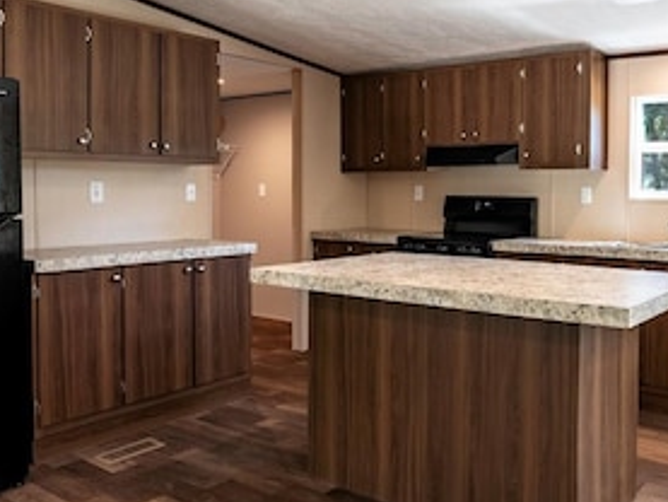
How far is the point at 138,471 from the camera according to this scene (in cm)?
326

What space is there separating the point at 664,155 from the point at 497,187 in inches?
46.5

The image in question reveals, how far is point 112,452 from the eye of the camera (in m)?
3.52

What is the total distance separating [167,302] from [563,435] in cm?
237

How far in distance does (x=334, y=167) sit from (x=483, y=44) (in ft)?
5.46

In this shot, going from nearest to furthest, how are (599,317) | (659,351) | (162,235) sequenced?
(599,317)
(659,351)
(162,235)

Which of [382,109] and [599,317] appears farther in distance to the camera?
[382,109]

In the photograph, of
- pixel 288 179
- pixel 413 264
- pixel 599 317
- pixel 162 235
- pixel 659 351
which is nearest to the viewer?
pixel 599 317

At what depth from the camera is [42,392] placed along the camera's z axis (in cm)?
351

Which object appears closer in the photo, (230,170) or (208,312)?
(208,312)

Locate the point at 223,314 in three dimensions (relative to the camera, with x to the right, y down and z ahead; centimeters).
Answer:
(-61, 36, 422)

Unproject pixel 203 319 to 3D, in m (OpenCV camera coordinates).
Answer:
(-0.70, 0.37, 4.12)

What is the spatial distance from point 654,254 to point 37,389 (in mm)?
3138

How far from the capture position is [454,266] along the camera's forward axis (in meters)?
2.79

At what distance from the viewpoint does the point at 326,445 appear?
9.62 feet

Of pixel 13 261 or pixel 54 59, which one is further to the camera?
pixel 54 59

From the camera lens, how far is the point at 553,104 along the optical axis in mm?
4217

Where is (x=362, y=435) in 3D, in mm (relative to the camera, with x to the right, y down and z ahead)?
(135, 718, 2798)

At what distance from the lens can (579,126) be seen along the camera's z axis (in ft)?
13.5

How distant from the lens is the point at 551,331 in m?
2.22

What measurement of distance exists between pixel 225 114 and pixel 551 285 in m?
5.10

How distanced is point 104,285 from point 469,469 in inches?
81.6

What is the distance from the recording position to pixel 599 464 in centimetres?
234
